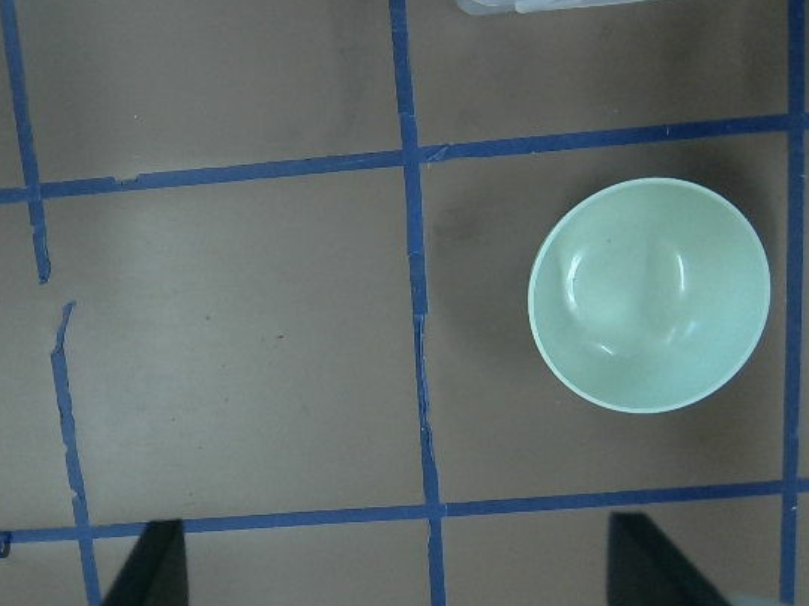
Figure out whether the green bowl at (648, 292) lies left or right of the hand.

right

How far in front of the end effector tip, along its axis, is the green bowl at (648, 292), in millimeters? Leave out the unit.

284

